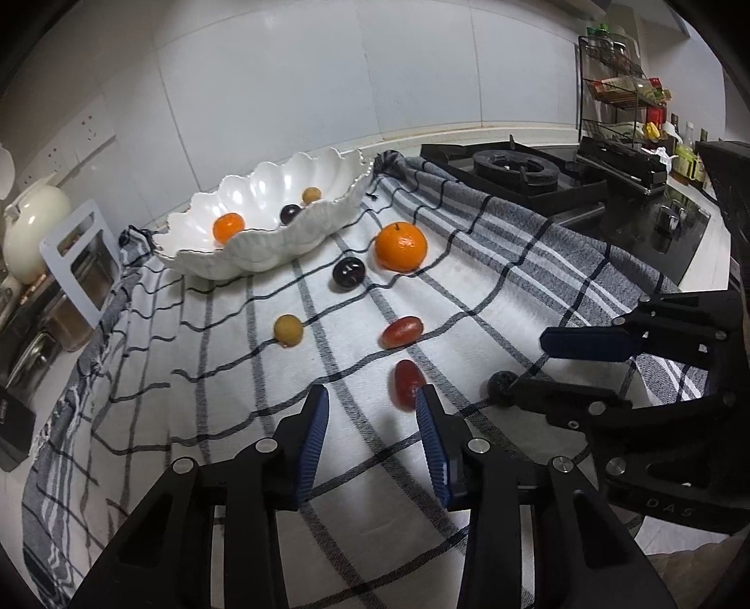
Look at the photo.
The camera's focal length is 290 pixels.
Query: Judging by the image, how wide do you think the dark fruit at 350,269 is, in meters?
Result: 0.028 m
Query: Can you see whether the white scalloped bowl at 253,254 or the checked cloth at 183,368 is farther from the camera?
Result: The white scalloped bowl
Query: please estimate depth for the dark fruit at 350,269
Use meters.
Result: 0.231 m
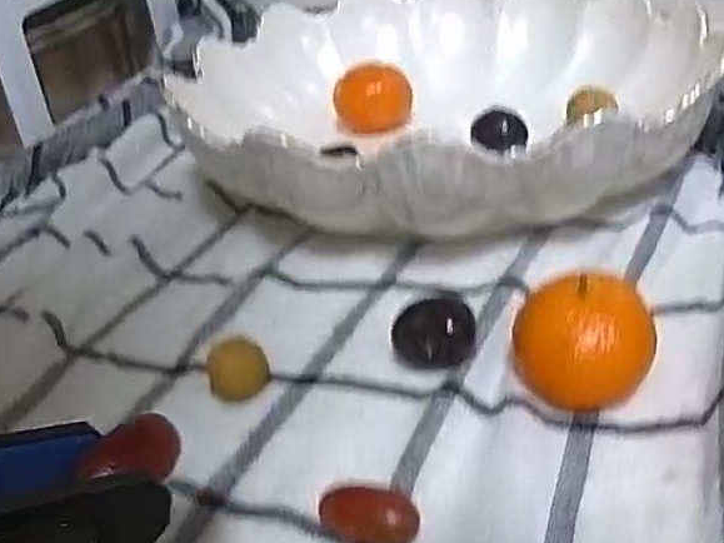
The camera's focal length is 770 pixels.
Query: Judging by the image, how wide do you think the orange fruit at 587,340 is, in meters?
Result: 0.045 m
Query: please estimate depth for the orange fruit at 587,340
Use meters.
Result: 0.226 m
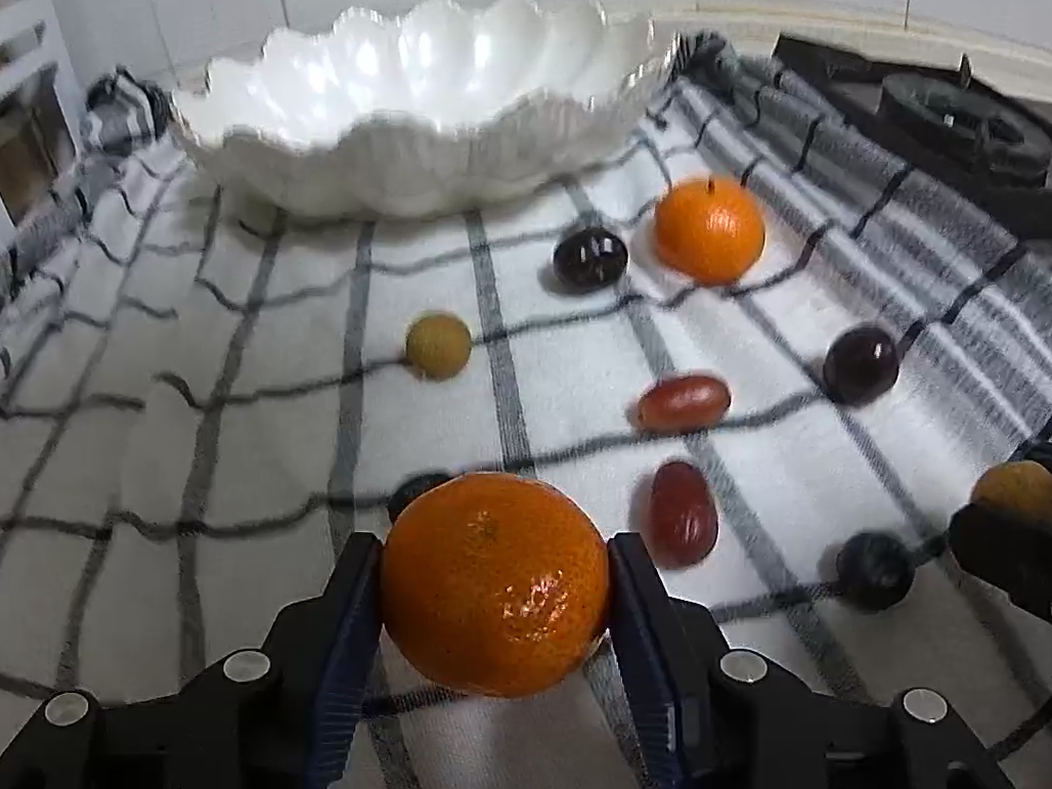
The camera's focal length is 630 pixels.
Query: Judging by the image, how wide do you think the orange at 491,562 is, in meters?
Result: 0.040 m
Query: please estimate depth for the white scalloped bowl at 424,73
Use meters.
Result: 0.411 m
